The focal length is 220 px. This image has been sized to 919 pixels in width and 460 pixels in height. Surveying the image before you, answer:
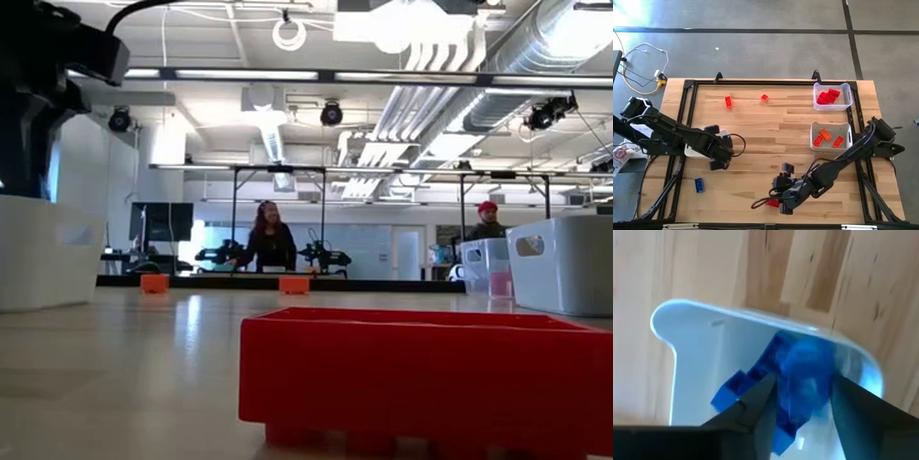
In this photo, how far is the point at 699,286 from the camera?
21.1 centimetres

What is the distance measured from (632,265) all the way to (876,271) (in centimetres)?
22.8

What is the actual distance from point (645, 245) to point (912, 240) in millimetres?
231

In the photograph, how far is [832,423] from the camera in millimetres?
197

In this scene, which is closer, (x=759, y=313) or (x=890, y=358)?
(x=890, y=358)

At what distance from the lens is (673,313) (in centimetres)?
14.7

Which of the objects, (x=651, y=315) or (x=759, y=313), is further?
(x=651, y=315)

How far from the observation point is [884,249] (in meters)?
0.155

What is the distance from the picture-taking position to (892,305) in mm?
161

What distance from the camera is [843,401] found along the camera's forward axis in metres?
0.083

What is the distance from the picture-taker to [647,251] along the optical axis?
21.9cm

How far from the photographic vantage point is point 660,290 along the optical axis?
0.737 ft

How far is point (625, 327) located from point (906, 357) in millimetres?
278

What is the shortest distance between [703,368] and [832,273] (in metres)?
0.145

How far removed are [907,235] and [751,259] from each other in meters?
0.122

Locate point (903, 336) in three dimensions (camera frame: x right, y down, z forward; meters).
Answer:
(0.109, -0.007, 0.164)

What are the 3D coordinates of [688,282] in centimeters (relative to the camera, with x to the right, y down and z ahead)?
(-7.2, -5.9, 21.3)

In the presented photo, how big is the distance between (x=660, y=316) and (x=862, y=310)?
14.5cm

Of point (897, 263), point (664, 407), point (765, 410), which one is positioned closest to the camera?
point (765, 410)

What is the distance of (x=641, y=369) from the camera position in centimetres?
25.6

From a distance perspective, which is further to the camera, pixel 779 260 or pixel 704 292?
pixel 704 292

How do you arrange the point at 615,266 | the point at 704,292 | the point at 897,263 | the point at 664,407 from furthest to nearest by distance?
the point at 664,407, the point at 615,266, the point at 704,292, the point at 897,263

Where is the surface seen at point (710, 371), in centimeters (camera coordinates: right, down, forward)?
(-5.4, 2.7, 22.4)
